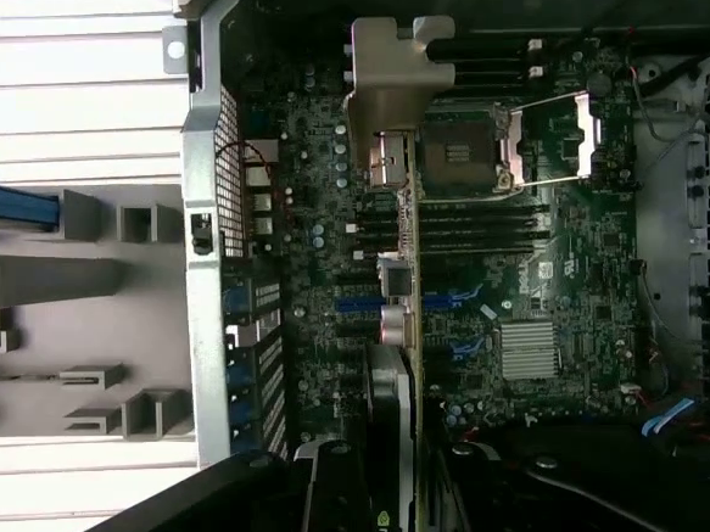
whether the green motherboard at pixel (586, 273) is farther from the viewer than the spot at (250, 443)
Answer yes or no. yes
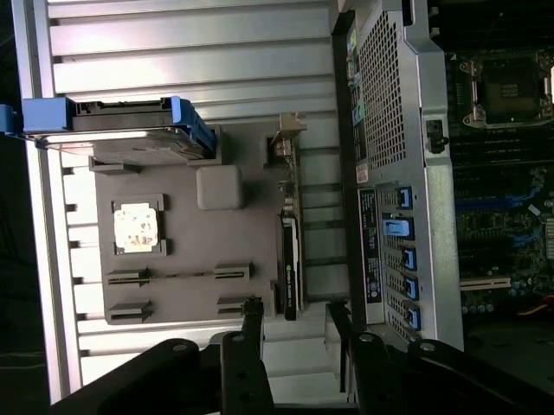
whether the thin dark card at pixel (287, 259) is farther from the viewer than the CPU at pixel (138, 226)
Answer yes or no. no
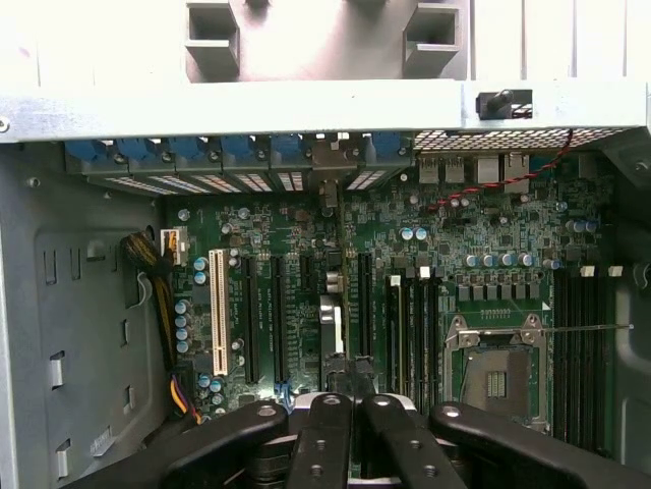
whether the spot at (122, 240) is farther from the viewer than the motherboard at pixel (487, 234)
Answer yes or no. no
